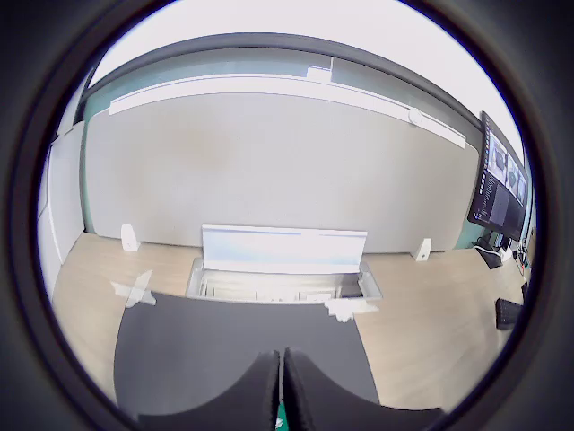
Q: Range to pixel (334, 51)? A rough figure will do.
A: Approximately 13 in.
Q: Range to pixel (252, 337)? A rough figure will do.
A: Approximately 13 in.
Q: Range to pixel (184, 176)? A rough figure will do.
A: Approximately 16 in.
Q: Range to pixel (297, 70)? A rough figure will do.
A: Approximately 15 in.
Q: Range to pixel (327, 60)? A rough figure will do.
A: Approximately 14 in.
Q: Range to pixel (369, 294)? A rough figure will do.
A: Approximately 17 in.
